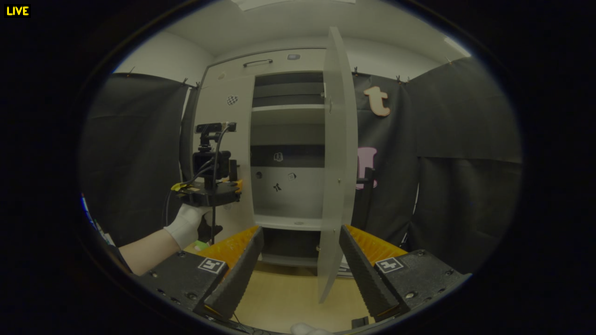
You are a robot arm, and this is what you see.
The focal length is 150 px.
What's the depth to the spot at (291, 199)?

84.0cm.

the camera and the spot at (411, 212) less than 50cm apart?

Nope.

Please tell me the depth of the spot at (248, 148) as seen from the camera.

45.0cm.

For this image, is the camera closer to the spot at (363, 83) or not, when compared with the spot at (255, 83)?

Nope.

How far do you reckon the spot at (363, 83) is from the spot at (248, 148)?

112.4cm.

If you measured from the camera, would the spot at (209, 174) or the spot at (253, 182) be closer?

The spot at (209, 174).

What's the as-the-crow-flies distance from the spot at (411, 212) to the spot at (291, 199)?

99.6cm.

